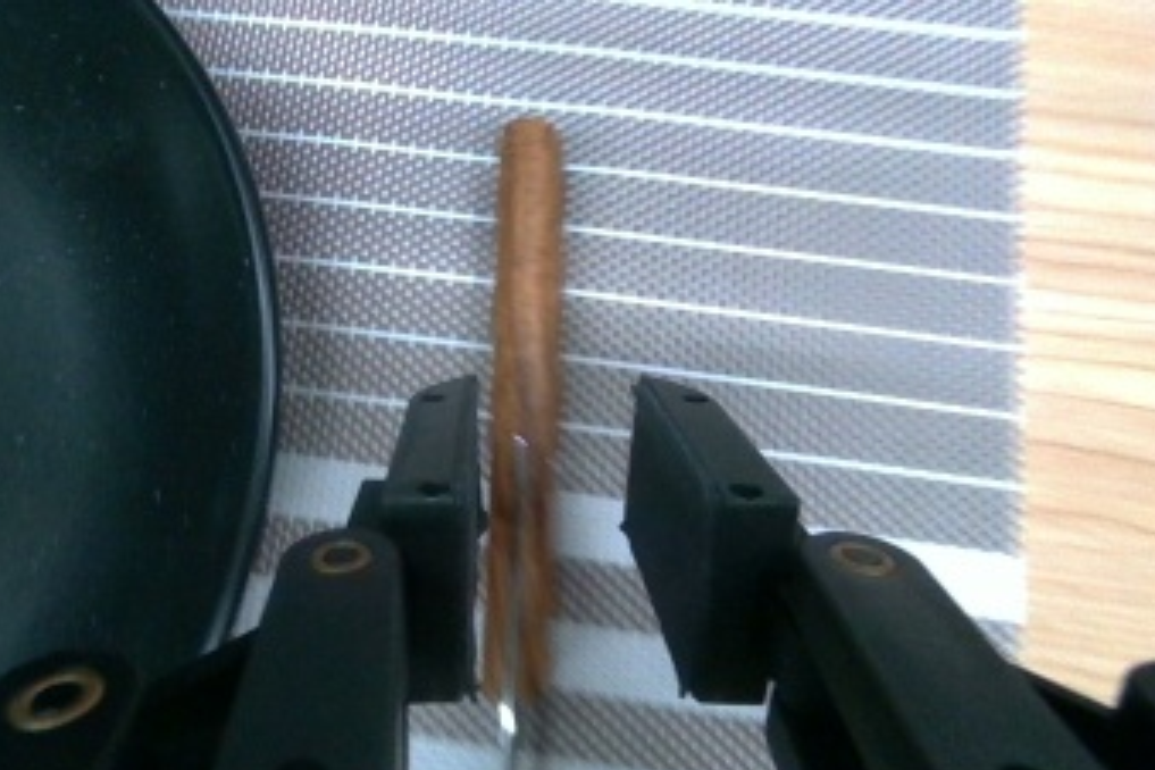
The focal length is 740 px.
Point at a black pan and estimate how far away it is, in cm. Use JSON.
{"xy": [18, 332], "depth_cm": 13.5}
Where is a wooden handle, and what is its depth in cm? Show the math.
Location: (529, 168)
Edges: (517, 693), (534, 121)
Apparent span = sqrt((534 - 517)**2 + (693 - 121)**2) = 572 px
Physical span ~ 10.4 cm
Distance = focal length * physical span / apparent span = 740 * 10.4 / 572 = 13.5 cm
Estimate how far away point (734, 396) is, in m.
0.136
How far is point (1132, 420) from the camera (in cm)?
13.3
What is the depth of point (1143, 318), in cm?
13.6
